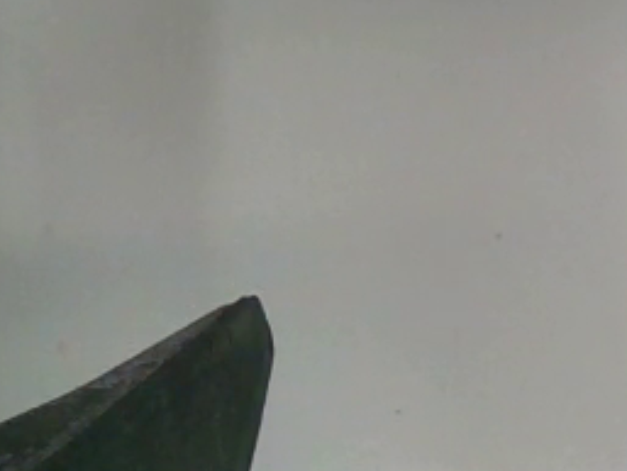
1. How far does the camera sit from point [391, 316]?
245 millimeters
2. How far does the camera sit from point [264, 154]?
248 millimeters
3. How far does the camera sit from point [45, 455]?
100 millimeters
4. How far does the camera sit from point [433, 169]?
237 millimeters
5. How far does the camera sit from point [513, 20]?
228 millimeters
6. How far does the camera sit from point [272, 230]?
250 millimeters
